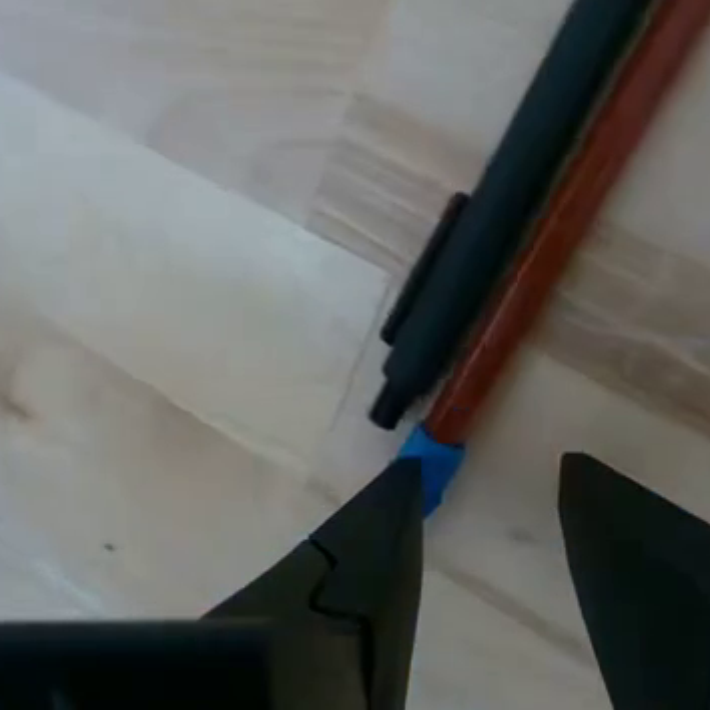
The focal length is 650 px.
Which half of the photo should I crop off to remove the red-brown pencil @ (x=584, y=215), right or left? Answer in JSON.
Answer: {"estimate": "right"}
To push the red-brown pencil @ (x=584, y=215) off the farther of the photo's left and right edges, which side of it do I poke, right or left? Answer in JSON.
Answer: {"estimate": "right"}
